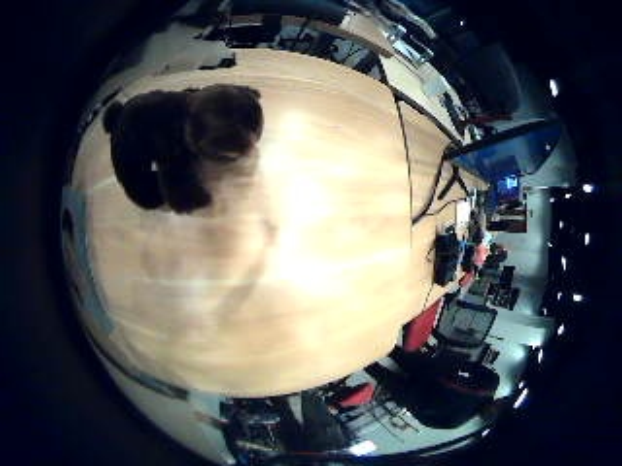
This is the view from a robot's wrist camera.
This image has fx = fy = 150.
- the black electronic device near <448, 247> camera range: 38.8 cm.
